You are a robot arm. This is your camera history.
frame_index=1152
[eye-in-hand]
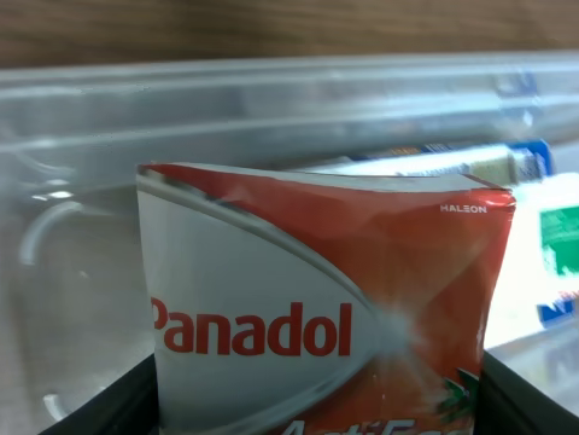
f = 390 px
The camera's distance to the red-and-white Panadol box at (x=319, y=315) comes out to 7 cm.
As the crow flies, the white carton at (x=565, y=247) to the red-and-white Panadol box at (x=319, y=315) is 17 cm.
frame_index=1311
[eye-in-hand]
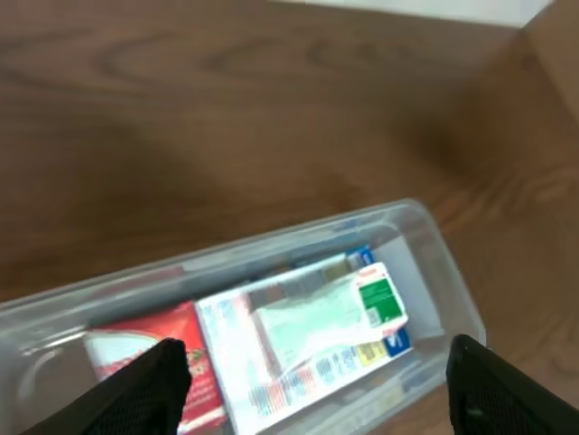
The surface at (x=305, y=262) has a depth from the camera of 32 cm.
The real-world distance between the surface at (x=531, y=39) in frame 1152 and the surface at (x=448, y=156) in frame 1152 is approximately 14 cm.
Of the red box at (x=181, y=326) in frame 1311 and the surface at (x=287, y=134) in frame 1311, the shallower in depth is the red box at (x=181, y=326) in frame 1311.
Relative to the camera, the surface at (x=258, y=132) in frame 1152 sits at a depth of 20 cm.
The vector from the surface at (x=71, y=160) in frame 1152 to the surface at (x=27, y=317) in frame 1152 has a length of 7 cm.
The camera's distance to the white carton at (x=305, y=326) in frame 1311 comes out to 29 cm.
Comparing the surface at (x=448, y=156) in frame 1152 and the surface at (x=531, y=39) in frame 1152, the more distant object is the surface at (x=531, y=39) in frame 1152.
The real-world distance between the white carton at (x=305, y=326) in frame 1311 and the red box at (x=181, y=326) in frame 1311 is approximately 9 cm.
